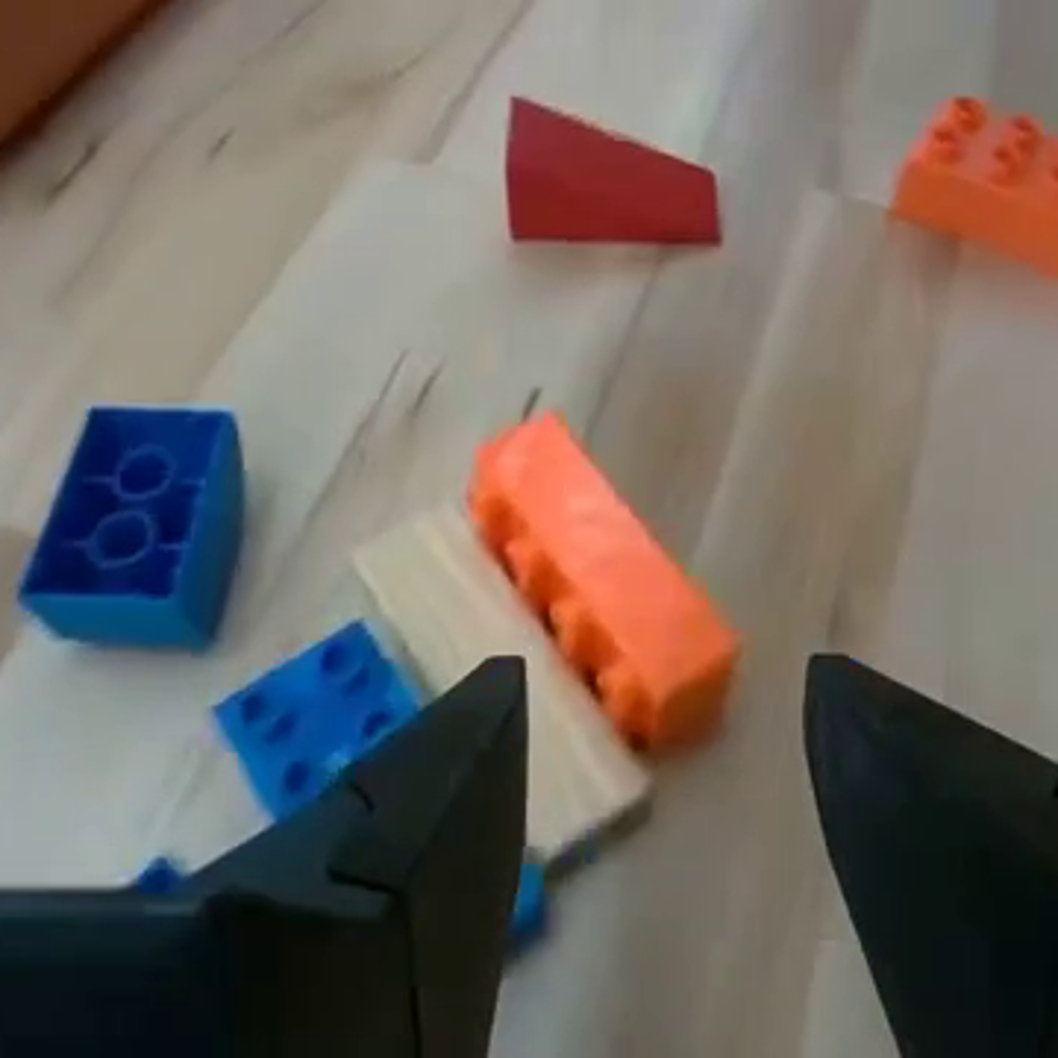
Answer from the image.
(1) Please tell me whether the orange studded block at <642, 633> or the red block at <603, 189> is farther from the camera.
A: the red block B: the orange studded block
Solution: A
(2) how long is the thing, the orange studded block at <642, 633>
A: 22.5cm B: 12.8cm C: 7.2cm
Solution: C
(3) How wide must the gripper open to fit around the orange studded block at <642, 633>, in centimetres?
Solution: 2.6cm
